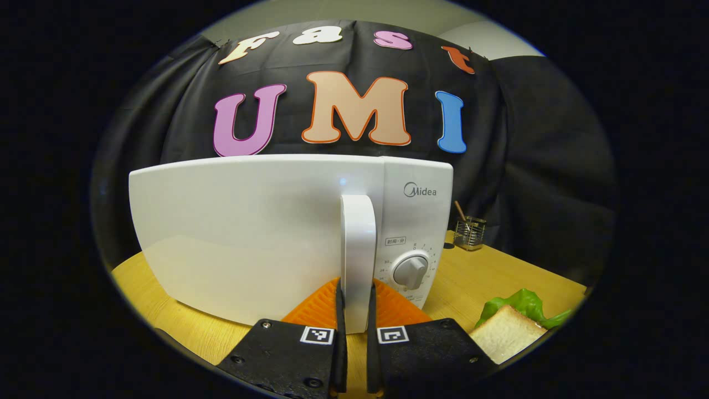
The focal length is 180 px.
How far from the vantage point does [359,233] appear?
0.348ft

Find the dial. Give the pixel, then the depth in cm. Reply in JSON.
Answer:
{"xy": [410, 271], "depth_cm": 14.9}

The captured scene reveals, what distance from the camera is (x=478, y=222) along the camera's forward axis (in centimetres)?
44.3

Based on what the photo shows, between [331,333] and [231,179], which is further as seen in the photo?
[231,179]

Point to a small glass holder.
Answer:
(469, 233)

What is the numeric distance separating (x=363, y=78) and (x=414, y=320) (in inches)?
25.97

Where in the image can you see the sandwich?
(507,333)

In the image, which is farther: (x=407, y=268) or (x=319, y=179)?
(x=407, y=268)

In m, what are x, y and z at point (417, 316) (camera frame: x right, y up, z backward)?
(0.038, -0.077, -0.081)

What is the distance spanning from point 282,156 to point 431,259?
6.89 inches

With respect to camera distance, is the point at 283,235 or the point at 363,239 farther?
the point at 283,235

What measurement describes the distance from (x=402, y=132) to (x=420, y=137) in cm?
6.7

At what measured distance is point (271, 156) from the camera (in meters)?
0.12

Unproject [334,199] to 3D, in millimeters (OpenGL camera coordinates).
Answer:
(-14, 3, -132)

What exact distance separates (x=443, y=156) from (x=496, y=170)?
0.33 m

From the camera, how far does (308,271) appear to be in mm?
140

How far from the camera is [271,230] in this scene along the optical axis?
129 mm

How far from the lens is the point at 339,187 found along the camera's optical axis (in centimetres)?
13.1

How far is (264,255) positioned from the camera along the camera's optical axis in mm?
132

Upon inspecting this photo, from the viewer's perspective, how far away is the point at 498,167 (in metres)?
0.59
